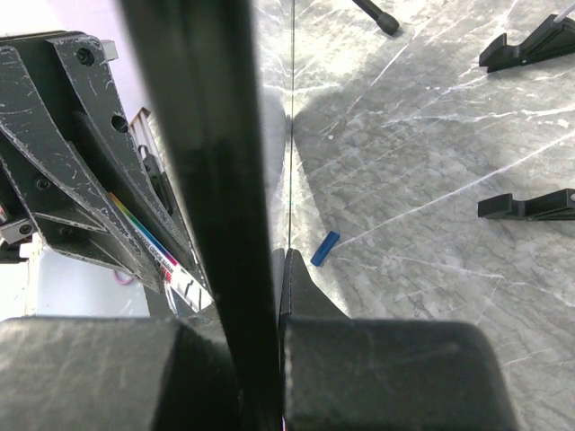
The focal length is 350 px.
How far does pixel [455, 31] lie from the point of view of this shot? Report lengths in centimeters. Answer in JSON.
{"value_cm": 37.3}
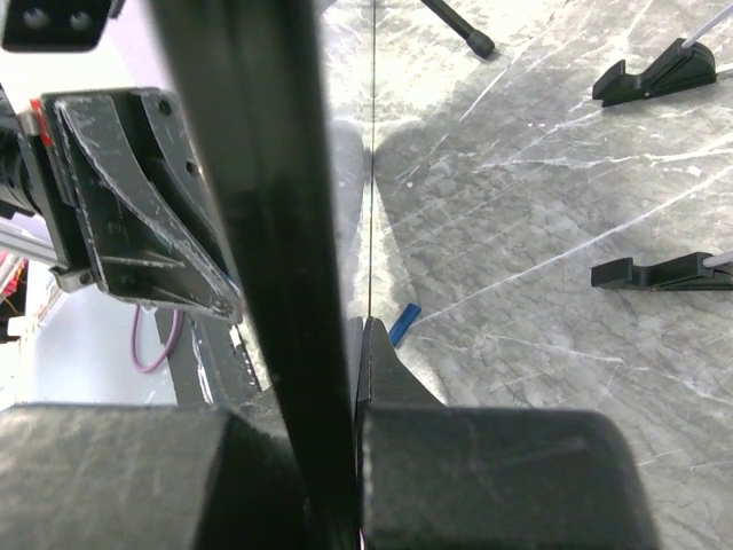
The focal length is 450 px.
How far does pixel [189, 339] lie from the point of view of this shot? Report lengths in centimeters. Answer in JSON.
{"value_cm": 56.9}
